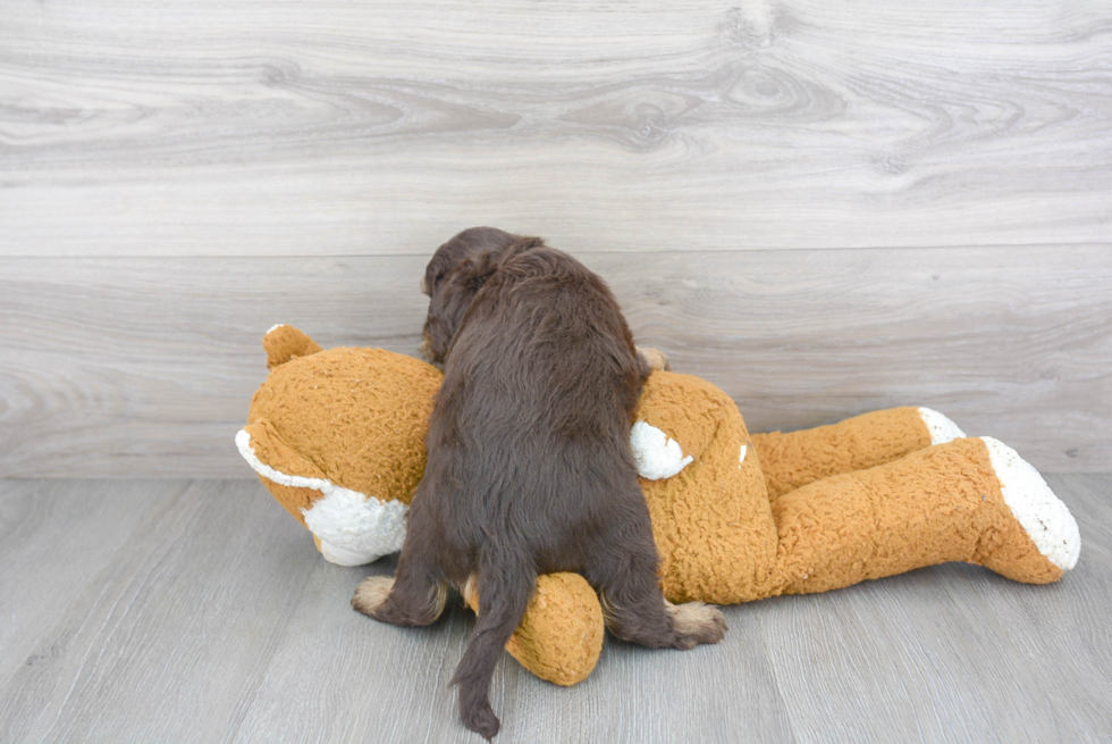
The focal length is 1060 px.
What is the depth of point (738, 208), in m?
0.937
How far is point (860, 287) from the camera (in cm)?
96.1
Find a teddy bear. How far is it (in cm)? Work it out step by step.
Position in the image: (684, 484)
Opposite edges: (236, 444), (1076, 529)
Apparent size = √((1076 − 236)² + (529 − 444)²) = 844 px
True size ≈ 64.0 cm
Depth = focal length × true size ÷ apparent size = 1060 × 64.0 ÷ 844 = 80.4 cm
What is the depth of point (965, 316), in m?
0.969
